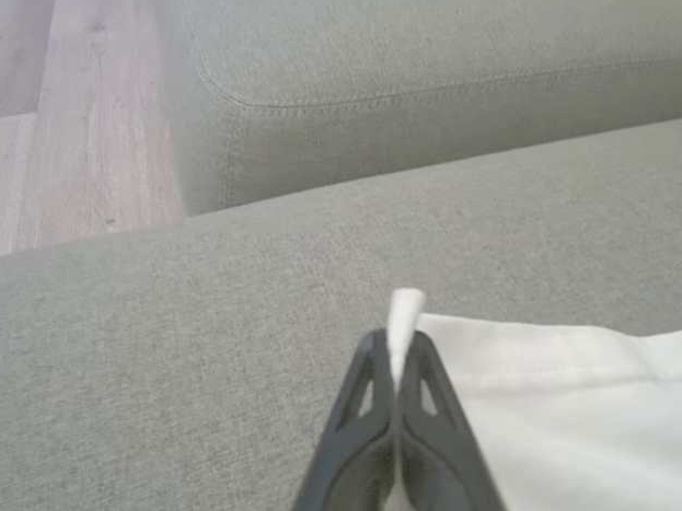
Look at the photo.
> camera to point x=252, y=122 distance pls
The depth is 0.429 m.
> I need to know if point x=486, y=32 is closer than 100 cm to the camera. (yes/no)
Yes
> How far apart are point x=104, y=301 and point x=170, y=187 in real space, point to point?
Estimated: 0.600 m.
